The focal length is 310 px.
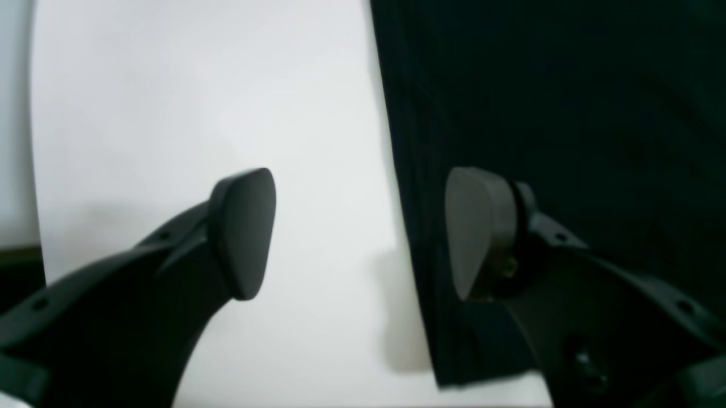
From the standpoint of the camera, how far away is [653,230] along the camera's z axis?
0.640 feet

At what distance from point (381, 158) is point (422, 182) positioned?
0.034 metres

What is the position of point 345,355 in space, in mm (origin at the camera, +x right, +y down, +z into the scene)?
(-17, 111, 229)

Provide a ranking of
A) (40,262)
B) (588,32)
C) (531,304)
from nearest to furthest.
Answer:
(531,304) < (588,32) < (40,262)

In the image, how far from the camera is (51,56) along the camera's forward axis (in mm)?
276

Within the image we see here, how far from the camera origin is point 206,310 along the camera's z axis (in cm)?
7.7

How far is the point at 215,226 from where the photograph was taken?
7.5 centimetres

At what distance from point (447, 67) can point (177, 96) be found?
0.217 m

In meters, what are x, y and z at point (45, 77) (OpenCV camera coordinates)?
(-0.299, -0.120, 0.278)

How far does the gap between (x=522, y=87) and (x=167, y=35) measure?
282mm

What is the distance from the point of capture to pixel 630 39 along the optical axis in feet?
0.638

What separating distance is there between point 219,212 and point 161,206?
0.230m

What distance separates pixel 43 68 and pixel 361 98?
11.99 inches

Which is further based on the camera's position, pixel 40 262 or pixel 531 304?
pixel 40 262

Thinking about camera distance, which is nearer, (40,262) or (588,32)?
(588,32)

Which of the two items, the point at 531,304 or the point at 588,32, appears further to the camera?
the point at 588,32

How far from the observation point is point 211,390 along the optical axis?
251 millimetres

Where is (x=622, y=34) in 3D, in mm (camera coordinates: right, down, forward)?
(163, -111, 195)

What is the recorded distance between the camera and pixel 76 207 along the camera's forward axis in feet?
0.903

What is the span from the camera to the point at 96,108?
269 mm

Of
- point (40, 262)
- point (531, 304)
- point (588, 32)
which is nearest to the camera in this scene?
point (531, 304)

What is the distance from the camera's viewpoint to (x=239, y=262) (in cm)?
8.4

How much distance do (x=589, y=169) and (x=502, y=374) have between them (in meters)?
0.149
